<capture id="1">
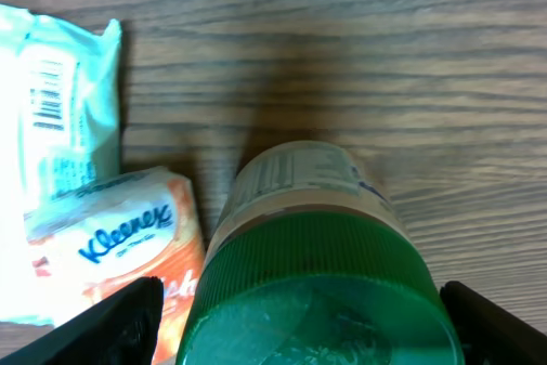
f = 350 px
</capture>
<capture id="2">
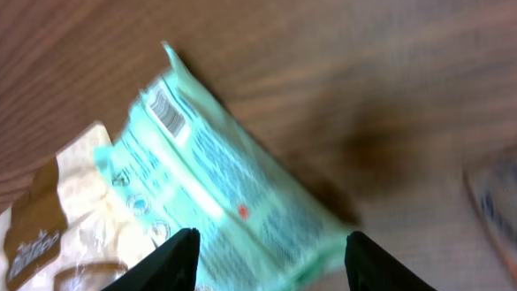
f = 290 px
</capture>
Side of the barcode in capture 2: left.
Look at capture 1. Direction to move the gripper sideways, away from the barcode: right.
